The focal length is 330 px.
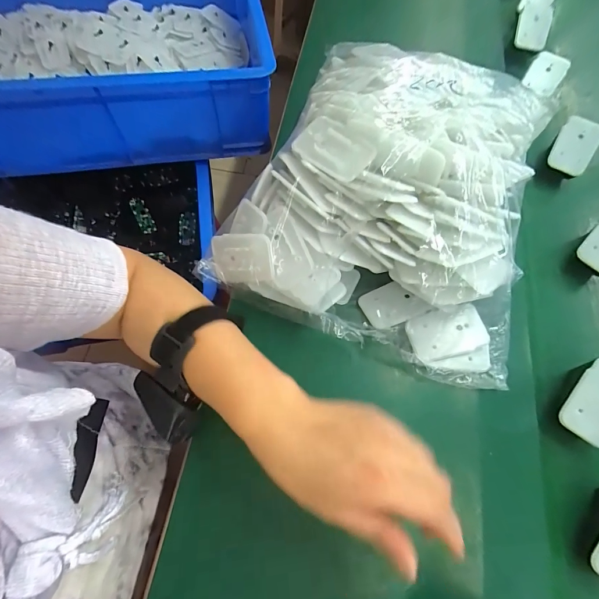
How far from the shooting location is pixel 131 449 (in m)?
0.325

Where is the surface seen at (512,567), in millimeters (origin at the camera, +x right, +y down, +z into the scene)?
(183, 231, 281)

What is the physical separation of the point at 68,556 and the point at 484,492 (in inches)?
13.20

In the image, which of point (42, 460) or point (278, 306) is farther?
point (278, 306)

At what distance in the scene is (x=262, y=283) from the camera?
11.90 inches

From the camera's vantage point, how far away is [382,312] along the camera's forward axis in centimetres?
31.9

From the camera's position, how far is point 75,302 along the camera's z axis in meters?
0.223

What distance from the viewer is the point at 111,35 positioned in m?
0.509

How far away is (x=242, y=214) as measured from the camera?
0.305m

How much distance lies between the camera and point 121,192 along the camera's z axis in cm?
59.5

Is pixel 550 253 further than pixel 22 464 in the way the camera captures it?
Yes

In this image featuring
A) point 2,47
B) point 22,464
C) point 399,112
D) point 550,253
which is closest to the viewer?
point 22,464

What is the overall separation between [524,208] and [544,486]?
0.294m

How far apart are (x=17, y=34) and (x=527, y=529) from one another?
3.003 feet

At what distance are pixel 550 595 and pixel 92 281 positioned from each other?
43.0cm

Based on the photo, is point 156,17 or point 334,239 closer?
point 334,239

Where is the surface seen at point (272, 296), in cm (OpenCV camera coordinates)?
(-2.5, -0.2, 30.4)

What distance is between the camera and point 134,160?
0.502 metres

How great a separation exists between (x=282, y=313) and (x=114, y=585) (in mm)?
270

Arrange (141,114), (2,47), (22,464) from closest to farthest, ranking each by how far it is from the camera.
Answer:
1. (22,464)
2. (141,114)
3. (2,47)

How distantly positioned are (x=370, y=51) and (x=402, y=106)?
0.323 feet

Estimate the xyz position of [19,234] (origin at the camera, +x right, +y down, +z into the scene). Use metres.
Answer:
(-0.169, -0.039, 0.197)

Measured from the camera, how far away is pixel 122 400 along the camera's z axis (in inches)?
14.48
